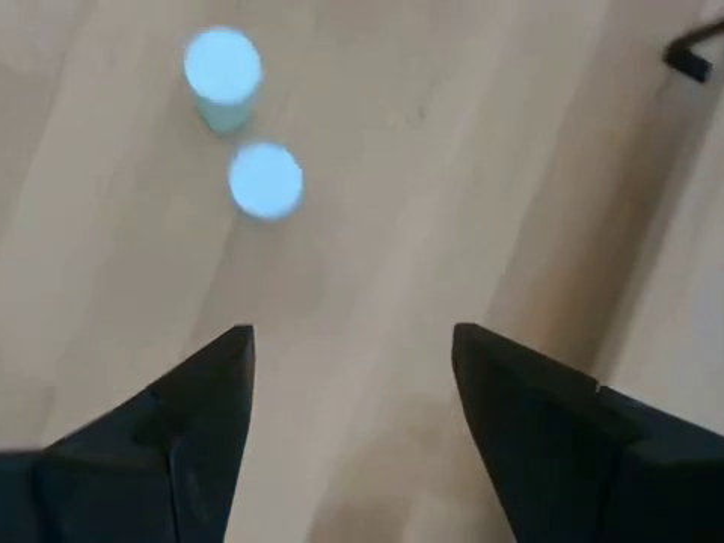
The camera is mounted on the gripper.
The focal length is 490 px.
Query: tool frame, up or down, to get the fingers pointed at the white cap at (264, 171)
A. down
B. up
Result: B
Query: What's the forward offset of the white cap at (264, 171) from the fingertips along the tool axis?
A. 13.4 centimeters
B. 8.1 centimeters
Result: B
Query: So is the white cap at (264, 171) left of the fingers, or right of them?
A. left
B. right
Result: A
